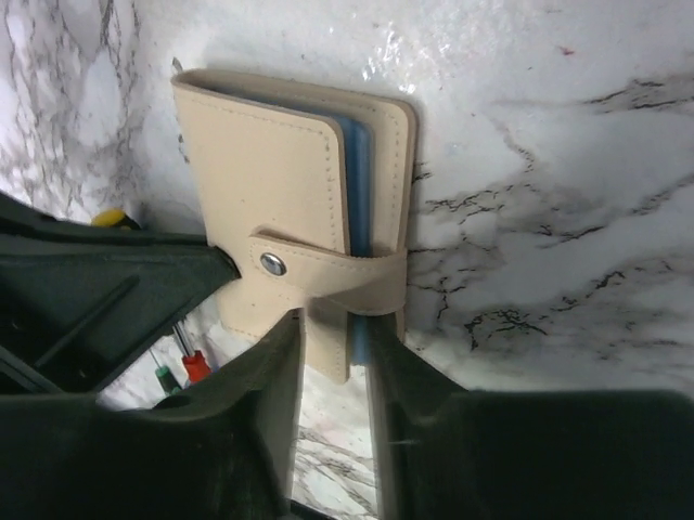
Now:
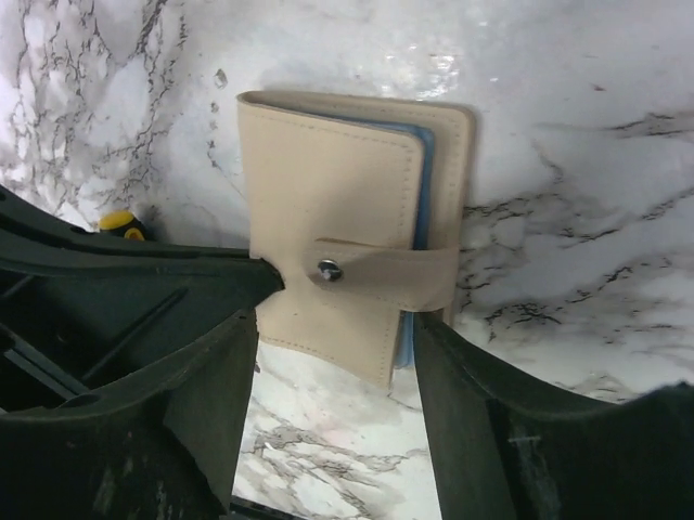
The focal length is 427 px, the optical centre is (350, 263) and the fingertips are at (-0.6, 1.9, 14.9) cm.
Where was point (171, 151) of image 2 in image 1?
[148, 147]
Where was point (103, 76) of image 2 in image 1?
[79, 72]
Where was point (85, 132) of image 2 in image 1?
[75, 131]
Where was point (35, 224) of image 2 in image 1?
[3, 213]
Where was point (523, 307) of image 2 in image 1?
[504, 314]
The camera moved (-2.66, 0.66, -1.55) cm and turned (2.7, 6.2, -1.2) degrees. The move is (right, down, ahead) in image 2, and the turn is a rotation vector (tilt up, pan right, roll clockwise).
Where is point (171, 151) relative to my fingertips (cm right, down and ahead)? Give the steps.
In image 1: (148, 147)
Lens distortion: small
Without the rotation = (148, 147) rotated by (-2.7, -6.2, 1.2) degrees = (94, 157)
Disparity in x = 94 - 171 = -77 px
Pixels from centre = 94 - 350 = -256 px
Depth = (focal length * move right - pixels from centre * move ahead) / disparity = (427 * (-2.66) - (-256) * (-1.55)) / (-77) = (-1135.82 - 396.8) / (-77) = -1532.62 / (-77) = 19.9 cm
Right of the camera = (x - centre x) * depth / focal length = (171 - 350) * 19.9 / 427 = -8.3 cm
Down from the camera = (y - centre y) * depth / focal length = (151 - 263) * 19.9 / 427 = -5.2 cm
From the fingertips = (right, down, depth) - fingertips = (-8.3, -5.2, 19.9) - (-0.6, 1.9, 14.9) = (-7.7, -7.1, 5.0) cm
Between the fingers? no
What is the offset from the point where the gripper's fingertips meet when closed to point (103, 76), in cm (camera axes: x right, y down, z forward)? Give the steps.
In image 1: (79, 72)
Lens distortion: small
Without the rotation = (79, 72) rotated by (-2.7, -6.2, 1.2) degrees = (20, 75)
Disparity in x = 20 - 103 = -83 px
Pixels from centre = 20 - 350 = -330 px
Depth = (focal length * move right - pixels from centre * move ahead) / disparity = (427 * (-2.66) - (-330) * (-1.55)) / (-83) = (-1135.82 - 511.5) / (-83) = -1647.32 / (-83) = 19.8 cm
Right of the camera ≈ -11.6 cm
Down from the camera ≈ -8.9 cm
From the fingertips = (right, down, depth) - fingertips = (-11.6, -8.9, 19.8) - (-0.6, 1.9, 14.9) = (-11.0, -10.8, 4.9) cm
Between the fingers? no
